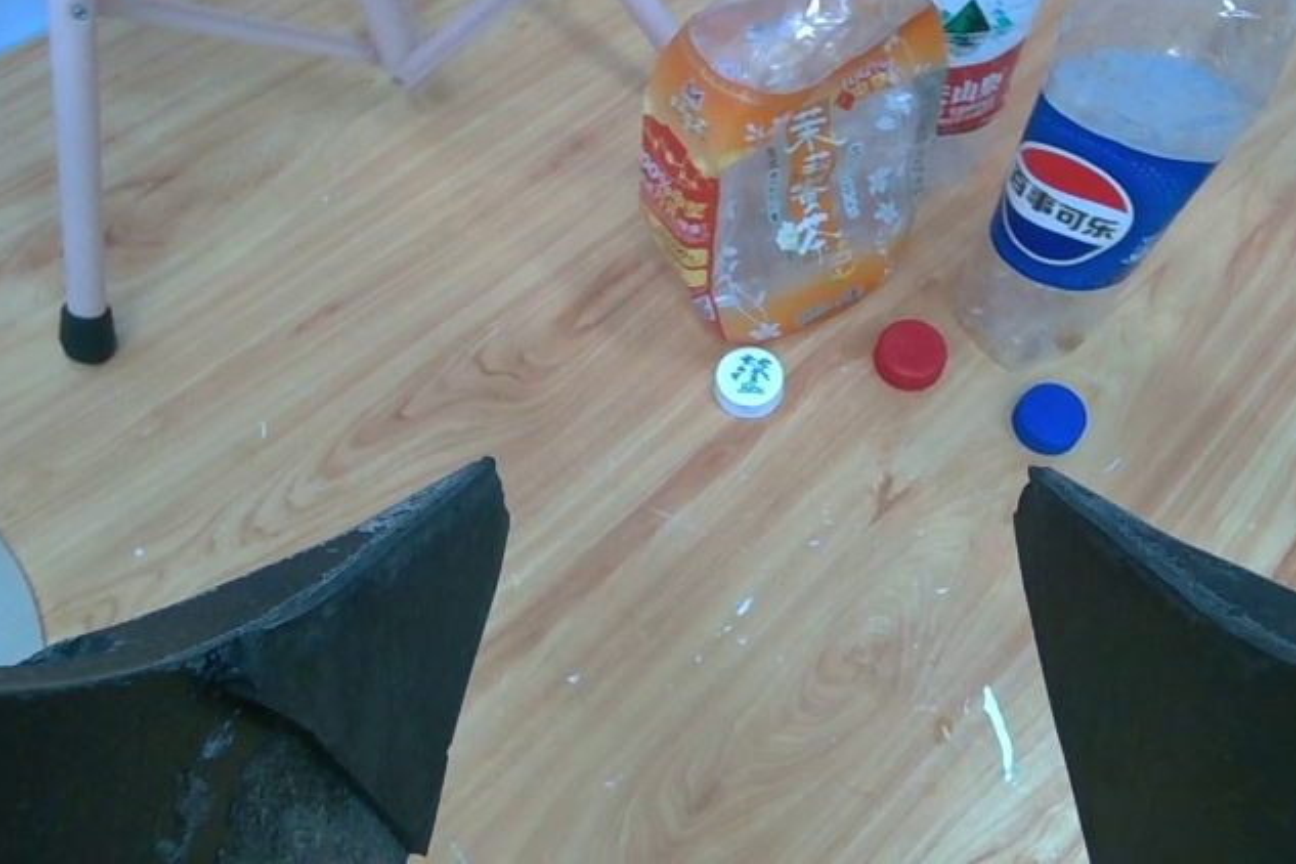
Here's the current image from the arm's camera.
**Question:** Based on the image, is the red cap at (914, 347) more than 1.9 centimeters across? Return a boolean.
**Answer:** True

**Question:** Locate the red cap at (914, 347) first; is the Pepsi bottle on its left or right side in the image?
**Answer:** right

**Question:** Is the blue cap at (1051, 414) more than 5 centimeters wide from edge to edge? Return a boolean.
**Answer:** False

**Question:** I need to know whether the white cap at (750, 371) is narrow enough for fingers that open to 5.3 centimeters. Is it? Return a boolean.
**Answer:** True

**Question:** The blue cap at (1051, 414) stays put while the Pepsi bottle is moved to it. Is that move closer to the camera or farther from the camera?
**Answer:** farther

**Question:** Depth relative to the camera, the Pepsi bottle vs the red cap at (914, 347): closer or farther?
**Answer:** closer

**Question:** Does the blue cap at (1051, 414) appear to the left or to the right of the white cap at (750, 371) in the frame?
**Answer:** right

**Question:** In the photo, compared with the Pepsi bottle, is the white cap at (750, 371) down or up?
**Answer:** down

